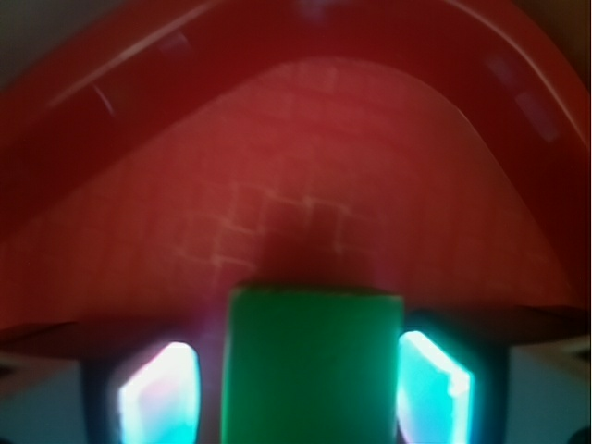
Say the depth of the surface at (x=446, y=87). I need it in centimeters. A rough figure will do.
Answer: Maybe 7 cm.
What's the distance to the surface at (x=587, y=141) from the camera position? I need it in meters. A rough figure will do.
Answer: I'd estimate 0.06 m.
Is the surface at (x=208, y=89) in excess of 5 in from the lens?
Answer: No
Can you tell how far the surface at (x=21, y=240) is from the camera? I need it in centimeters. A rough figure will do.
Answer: Its depth is about 7 cm.
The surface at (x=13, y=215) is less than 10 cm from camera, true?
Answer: Yes
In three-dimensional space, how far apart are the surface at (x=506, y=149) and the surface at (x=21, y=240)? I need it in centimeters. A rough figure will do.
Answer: About 12 cm.
